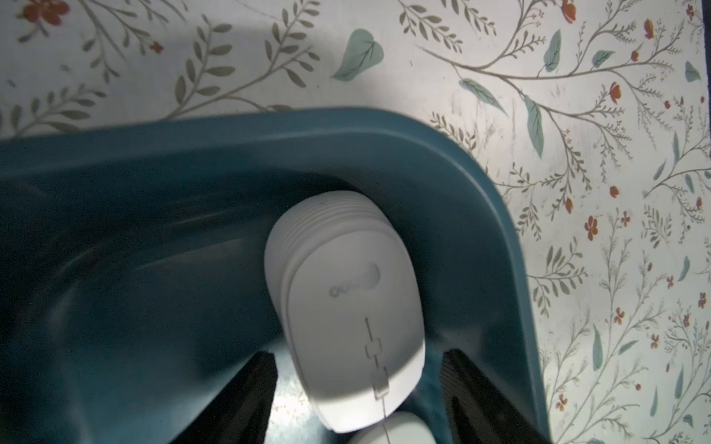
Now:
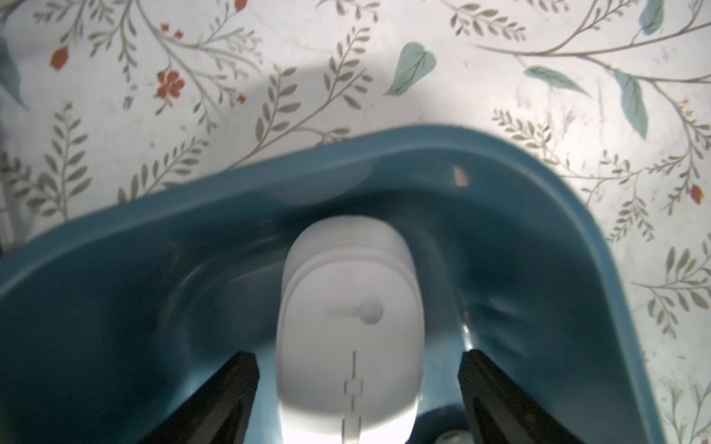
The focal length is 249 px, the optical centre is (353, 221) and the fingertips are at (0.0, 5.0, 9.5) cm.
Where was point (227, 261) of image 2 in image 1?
[130, 242]
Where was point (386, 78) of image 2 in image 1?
[334, 60]
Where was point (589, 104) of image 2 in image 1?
[505, 121]
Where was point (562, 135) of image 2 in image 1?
[484, 144]
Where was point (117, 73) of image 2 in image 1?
out of view
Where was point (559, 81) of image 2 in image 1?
[485, 96]
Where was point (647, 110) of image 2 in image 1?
[543, 133]
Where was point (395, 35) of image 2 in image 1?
[345, 17]
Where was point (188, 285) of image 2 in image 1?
[68, 273]
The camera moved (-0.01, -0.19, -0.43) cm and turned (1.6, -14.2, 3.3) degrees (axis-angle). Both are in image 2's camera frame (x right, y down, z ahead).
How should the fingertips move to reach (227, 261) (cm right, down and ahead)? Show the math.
In image 1: (130, 242)
Lens distortion: small
Corrected for the turn = (130, 242) rotated by (-1.6, 14.2, -3.3) degrees = (223, 254)
Parallax in y = 254 - 261 = -7 px, too small to triangulate
Depth ≈ 11.0 cm
Right of the camera = (x - centre x) · depth / focal length = (227 - 353) · 11.0 / 249 = -5.6 cm
Down from the camera = (y - centre y) · depth / focal length = (261 - 221) · 11.0 / 249 = 1.8 cm
Offset = (right, down, depth) - fingertips = (-5.6, 1.8, 11.0) - (0.0, 5.0, 9.5) = (-5.6, -3.2, 1.5) cm
Would closing now pinch that exact spot? no
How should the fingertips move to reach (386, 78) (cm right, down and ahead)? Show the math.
In image 1: (334, 60)
Lens distortion: small, but non-square pixels can throw off triangulation
Depth ≈ 12.5 cm
Right of the camera ≈ 1.7 cm
Down from the camera ≈ -6.7 cm
Offset = (right, down, depth) - fingertips = (1.7, -6.7, 12.5) - (0.0, 5.0, 9.5) = (1.7, -11.7, 3.0) cm
Would closing now pinch that exact spot? no
